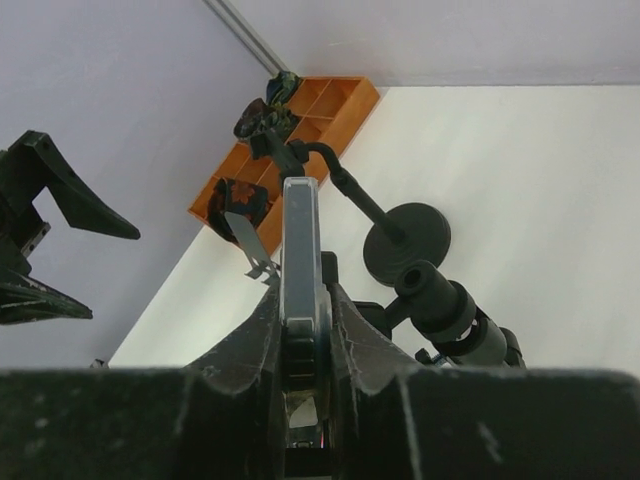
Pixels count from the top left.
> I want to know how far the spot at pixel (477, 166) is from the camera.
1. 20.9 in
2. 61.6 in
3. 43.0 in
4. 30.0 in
1
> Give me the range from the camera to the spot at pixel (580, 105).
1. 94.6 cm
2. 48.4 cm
2
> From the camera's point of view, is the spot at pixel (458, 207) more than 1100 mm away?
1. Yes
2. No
2
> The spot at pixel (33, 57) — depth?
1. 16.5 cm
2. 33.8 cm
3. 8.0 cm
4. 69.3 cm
4
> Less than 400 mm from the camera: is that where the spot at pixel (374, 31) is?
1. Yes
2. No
2
